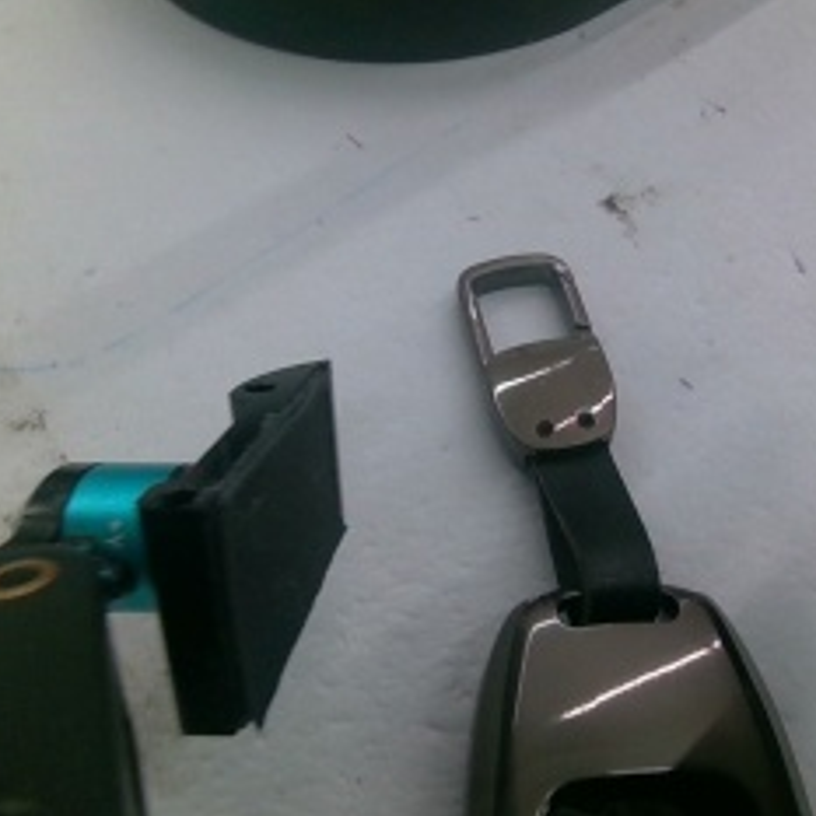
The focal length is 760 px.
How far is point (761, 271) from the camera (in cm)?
15.1
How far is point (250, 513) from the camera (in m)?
0.071
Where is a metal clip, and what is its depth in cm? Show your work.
Position in the image: (551, 383)
Opposite edges: (483, 372), (589, 336)
Size in the image = √((589 − 483)² + (372 − 336)²) = 112 px
True size ≈ 2.0 cm
Distance from the camera = focal length × true size ÷ size in the image = 760 × 2.0 ÷ 112 = 13.6 cm
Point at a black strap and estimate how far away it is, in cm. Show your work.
Position in the image: (593, 523)
Opposite edges: (553, 546), (641, 524)
Size in the image = √((641 − 553)² + (546 − 524)²) = 91 px
True size ≈ 1.3 cm
Distance from the camera = focal length × true size ÷ size in the image = 760 × 1.3 ÷ 91 = 10.9 cm
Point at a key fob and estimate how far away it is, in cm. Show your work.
Position in the image: (628, 733)
Opposite edges: (481, 705), (772, 705)
Size in the image = 772 − 481 = 291 px
True size ≈ 3.5 cm
Distance from the camera = focal length × true size ÷ size in the image = 760 × 3.5 ÷ 291 = 9.1 cm
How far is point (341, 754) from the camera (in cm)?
10.3
